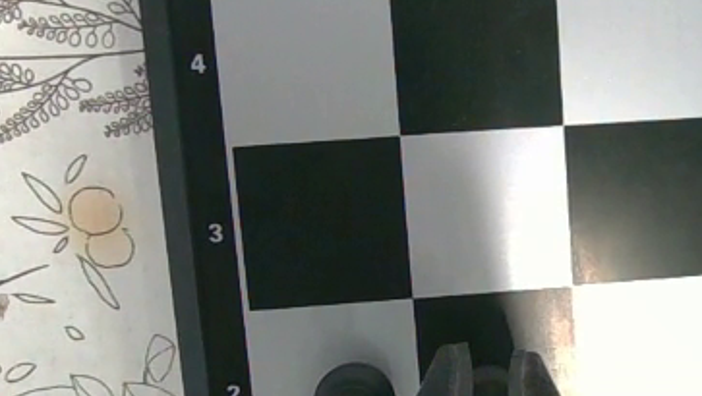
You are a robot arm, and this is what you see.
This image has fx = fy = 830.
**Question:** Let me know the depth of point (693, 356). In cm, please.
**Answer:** ~15.8 centimetres

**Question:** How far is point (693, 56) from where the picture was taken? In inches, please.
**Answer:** ~6.1 inches

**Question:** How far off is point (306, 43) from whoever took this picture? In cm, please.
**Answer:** ~16.2 centimetres

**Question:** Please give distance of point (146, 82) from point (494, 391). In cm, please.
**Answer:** ~9.4 centimetres

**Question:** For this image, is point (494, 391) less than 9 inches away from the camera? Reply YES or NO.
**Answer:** YES

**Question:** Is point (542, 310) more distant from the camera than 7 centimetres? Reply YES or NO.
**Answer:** YES

